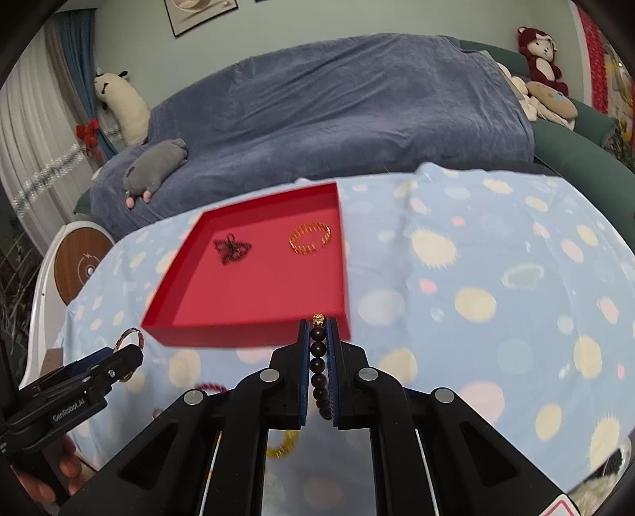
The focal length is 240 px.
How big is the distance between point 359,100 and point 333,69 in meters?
0.263

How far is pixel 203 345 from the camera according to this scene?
24.2 cm

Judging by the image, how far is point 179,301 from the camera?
30.7 cm

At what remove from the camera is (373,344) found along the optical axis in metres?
0.212

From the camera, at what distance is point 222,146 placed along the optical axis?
3.782 ft

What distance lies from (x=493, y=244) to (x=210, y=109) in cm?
152.7

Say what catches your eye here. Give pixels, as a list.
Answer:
- dark brown beaded bracelet (318, 366)

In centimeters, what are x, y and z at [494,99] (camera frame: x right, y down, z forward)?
(85.7, -81.8, 75.1)

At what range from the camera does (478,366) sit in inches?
6.63

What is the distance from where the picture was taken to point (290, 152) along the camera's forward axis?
0.846 meters

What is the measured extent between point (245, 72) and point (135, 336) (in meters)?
1.469

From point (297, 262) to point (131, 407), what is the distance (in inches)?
11.55

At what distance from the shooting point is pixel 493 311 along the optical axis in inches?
7.84

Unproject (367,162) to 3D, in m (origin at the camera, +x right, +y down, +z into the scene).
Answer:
(0.177, -0.378, 0.826)

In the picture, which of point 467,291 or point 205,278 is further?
point 205,278

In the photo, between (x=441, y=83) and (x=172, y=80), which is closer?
(x=441, y=83)

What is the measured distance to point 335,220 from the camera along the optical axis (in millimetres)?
360

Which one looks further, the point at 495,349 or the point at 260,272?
the point at 260,272
